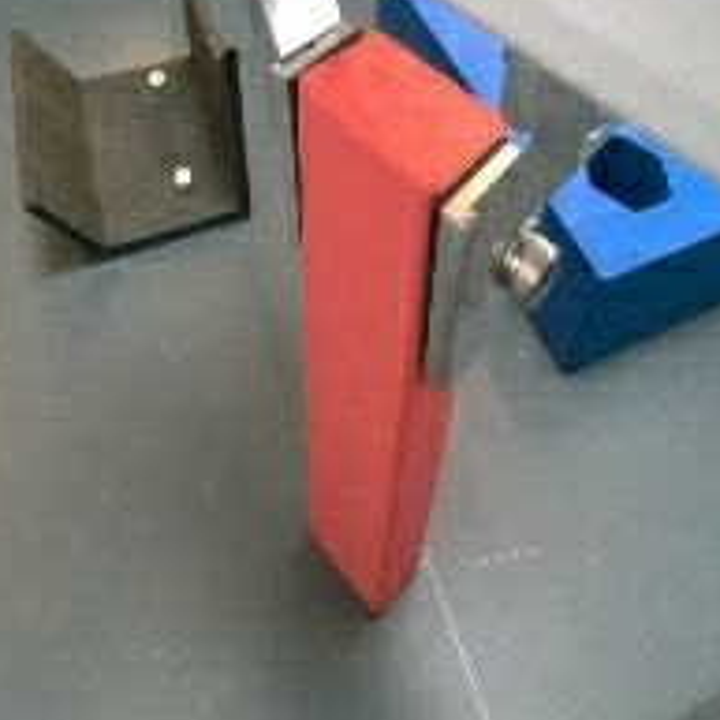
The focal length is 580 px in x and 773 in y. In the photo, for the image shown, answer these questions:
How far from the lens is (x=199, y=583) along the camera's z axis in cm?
22.5

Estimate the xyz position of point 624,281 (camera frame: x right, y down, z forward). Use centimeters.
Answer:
(11.6, -2.6, 25.5)

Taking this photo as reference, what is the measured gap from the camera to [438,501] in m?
0.248

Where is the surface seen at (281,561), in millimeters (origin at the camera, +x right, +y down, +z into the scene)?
(-31, 61, 232)

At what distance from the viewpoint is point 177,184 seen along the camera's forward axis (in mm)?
319

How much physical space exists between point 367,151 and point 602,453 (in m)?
0.195

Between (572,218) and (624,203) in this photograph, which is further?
(624,203)

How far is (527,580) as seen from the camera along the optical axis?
234 millimetres

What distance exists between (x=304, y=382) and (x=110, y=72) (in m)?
0.229

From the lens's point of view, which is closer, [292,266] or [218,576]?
[218,576]

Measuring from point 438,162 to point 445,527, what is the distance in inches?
6.07

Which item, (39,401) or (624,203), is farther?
(624,203)

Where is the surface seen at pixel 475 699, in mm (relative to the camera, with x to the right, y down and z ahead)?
(43, 94, 211)

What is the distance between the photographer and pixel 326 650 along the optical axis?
0.216 metres

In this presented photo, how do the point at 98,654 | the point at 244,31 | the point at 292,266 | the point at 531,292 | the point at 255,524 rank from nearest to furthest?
the point at 531,292 < the point at 98,654 < the point at 255,524 < the point at 292,266 < the point at 244,31

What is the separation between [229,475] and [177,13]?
293mm

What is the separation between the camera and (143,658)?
21.1cm

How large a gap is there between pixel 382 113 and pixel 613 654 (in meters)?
0.185

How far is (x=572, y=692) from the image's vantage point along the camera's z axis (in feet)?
0.701

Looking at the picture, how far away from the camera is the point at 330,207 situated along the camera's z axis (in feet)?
0.436

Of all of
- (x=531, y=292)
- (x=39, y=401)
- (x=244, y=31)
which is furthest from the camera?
(x=244, y=31)

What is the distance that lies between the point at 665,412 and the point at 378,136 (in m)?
0.223

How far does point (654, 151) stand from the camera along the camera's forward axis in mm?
292
